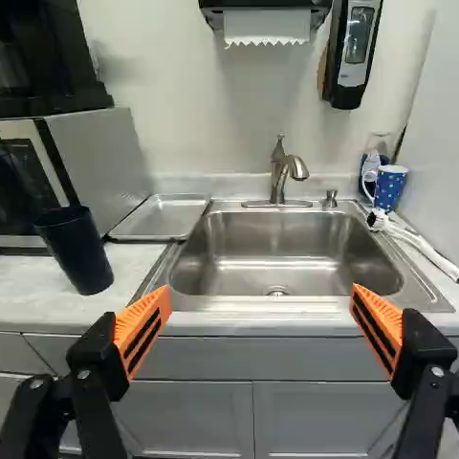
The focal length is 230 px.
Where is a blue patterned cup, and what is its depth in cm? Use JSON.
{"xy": [390, 176], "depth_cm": 71.3}
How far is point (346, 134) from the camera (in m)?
0.813
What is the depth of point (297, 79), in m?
0.730
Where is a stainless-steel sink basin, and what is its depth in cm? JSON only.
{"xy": [251, 257], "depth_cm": 86.7}
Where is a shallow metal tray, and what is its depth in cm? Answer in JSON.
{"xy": [167, 217], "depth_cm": 76.0}
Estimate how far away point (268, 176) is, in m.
0.876
